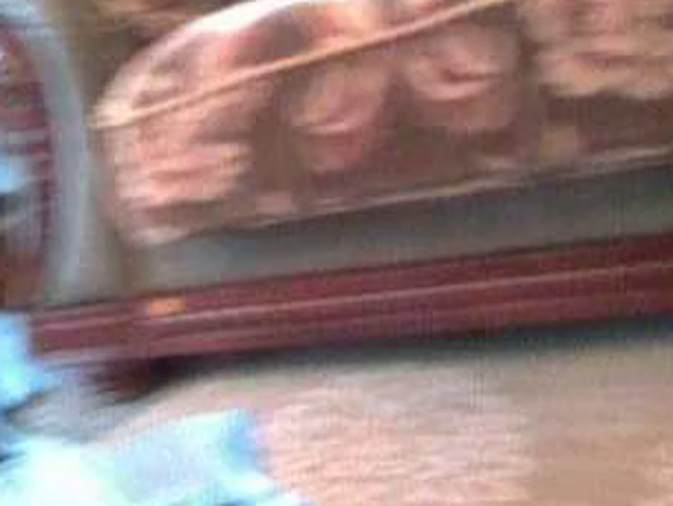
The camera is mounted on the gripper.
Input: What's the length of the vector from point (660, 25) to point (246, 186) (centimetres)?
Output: Around 55.9 cm.
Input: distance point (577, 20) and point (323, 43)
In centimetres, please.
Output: Somewhere around 32.5 cm.
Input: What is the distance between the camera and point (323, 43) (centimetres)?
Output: Looks like 97.3 cm.
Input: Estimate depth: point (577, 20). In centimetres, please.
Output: It's roughly 85.9 cm from the lens.
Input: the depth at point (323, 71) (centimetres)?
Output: It's about 97.0 cm away.
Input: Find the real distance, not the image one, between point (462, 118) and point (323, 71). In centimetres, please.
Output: Roughly 19.1 cm.
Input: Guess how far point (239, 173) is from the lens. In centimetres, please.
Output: Its depth is about 103.2 cm.
